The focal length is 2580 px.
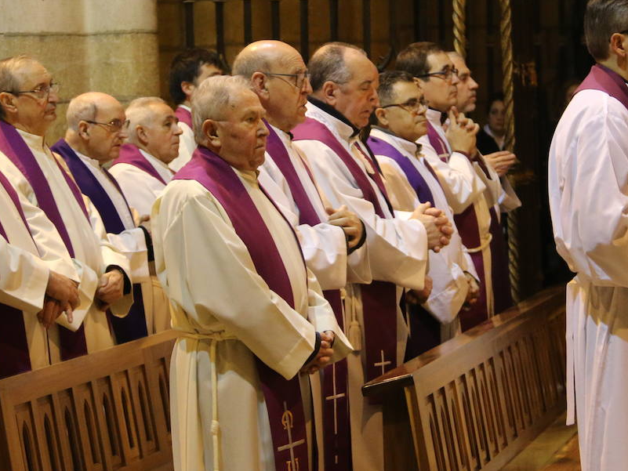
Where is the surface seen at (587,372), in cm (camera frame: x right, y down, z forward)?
(80, 40, 757)

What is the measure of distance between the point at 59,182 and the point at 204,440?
9.81 ft

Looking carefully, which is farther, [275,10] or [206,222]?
[275,10]

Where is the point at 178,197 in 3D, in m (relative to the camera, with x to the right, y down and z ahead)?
(-0.39, -0.11, 7.39)

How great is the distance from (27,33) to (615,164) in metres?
7.16

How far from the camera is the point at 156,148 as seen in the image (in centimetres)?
1213

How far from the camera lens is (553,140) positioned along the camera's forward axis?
7.59 meters

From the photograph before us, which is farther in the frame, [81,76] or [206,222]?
[81,76]

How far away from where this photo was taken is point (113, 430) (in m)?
8.77

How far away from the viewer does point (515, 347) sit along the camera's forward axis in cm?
1021

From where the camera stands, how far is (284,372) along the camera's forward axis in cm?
739

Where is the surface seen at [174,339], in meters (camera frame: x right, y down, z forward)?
(-0.52, 0.39, 9.57)

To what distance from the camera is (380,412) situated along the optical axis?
1004 centimetres

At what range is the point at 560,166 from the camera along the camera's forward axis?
296 inches

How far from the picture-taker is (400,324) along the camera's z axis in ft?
33.5

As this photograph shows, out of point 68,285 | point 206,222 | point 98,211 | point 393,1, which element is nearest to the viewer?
point 206,222

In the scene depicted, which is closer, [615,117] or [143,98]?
[615,117]

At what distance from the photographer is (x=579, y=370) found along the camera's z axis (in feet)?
25.2

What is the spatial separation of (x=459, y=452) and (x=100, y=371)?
1.24 metres

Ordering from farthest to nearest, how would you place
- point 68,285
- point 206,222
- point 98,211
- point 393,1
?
1. point 393,1
2. point 98,211
3. point 68,285
4. point 206,222

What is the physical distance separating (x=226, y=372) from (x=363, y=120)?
9.49 feet

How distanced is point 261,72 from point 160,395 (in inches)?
49.6

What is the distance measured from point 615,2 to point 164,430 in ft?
8.64
